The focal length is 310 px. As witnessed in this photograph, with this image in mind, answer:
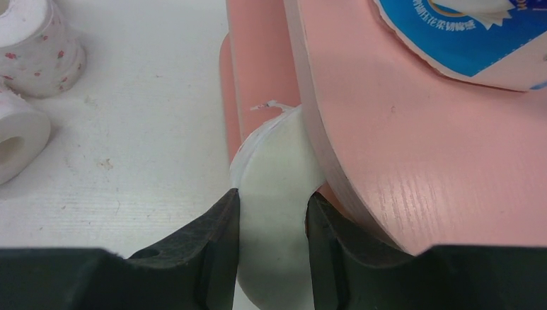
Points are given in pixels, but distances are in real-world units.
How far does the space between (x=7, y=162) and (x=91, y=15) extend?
25.5 cm

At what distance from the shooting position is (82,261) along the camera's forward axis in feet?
0.109

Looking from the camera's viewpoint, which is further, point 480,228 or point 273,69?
point 273,69

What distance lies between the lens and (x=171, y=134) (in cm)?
45.7

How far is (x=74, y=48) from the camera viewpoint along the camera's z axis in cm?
42.0

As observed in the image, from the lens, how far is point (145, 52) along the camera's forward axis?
1.583 ft

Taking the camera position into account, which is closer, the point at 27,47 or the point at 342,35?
the point at 342,35

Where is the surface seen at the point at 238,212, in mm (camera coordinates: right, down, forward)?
(-15, 24, 127)

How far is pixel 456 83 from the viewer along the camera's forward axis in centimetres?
12.7

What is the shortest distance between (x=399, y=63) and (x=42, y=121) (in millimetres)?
422

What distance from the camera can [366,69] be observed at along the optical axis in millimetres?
120

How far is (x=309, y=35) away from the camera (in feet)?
0.384

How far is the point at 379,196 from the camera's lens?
0.105 meters

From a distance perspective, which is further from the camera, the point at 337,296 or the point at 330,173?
the point at 330,173

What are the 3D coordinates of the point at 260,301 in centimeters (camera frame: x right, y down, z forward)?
(-0.6, 6.3, 13.3)

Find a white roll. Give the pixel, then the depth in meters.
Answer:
[273, 165], 0.129 meters

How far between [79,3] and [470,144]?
1.880ft

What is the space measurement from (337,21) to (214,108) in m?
0.380
